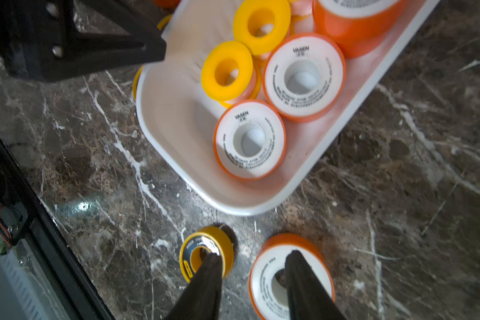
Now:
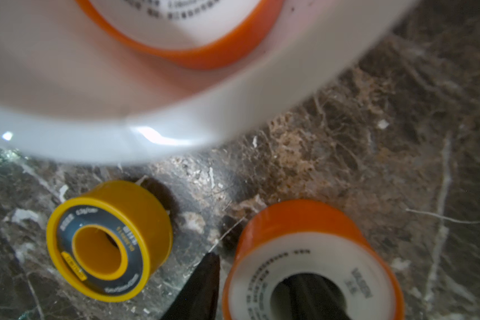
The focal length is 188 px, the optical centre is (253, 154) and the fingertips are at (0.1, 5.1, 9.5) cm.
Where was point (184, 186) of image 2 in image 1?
[242, 230]
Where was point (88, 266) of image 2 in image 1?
[194, 269]
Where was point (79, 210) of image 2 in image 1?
[196, 238]
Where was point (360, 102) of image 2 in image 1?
[322, 193]
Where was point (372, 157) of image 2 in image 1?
[332, 219]
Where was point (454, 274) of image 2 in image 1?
[392, 293]
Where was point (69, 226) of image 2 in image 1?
[190, 246]
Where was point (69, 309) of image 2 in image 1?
[169, 305]
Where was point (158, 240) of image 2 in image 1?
[228, 257]
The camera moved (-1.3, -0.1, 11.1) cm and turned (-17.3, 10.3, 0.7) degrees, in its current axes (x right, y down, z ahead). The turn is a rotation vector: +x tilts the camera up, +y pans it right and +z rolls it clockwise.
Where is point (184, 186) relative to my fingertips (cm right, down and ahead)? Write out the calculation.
Same point in image 1: (242, 230)
Lens distortion: small
Without the rotation = (242, 230) rotated by (17.3, -10.3, -0.7) degrees = (210, 171)
Shift in x = 210 - 184 = 26 px
Pixels from centre = 210 - 253 = -43 px
Depth = (focal length × move right - pixels from centre × move ahead) / shift = (188 × (-1.3) - (-43) × 11.1) / 26 = (-244.4 - (-477.3)) / 26 = 232.9 / 26 = 9.0 cm
Right of the camera = (x - centre x) × depth / focal length = (184 - 253) × 9.0 / 188 = -3.3 cm
Down from the camera = (y - centre y) × depth / focal length = (186 - 154) × 9.0 / 188 = 1.5 cm
Offset = (right, down, depth) - fingertips = (-3.3, 1.5, 9.0) - (0.1, 5.1, 9.5) = (-3.4, -3.6, -0.5) cm
Between the fingers? no
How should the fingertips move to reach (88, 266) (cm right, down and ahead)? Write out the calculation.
Same point in image 1: (194, 269)
Lens distortion: small
Without the rotation = (194, 269) rotated by (17.3, -10.3, -0.7) degrees = (166, 207)
Shift in x = 166 - 88 = 78 px
Pixels from centre = 166 - 253 = -87 px
Depth = (focal length × move right - pixels from centre × move ahead) / shift = (188 × (-1.3) - (-87) × 11.1) / 78 = (-244.4 - (-965.7)) / 78 = 721.3 / 78 = 9.2 cm
Right of the camera ≈ -8.0 cm
Down from the camera ≈ 5.2 cm
Offset = (right, down, depth) - fingertips = (-8.0, 5.2, 9.2) - (0.1, 5.1, 9.5) = (-8.1, 0.1, -0.3) cm
Between the fingers? no
